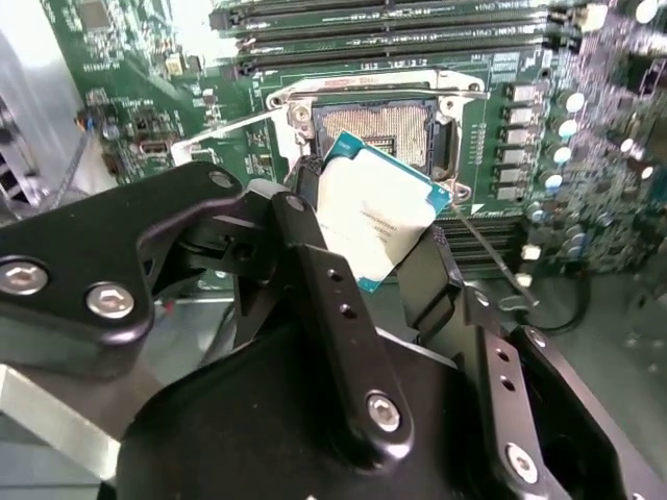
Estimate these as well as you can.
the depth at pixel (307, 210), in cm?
About 11.4 centimetres.

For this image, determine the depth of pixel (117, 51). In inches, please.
It's about 7.4 inches away.

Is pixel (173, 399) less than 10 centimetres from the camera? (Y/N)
Y

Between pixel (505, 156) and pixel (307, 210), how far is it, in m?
Around 0.135 metres.

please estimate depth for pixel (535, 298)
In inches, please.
It's 9.6 inches away.

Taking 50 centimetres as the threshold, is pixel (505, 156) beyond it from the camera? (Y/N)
N

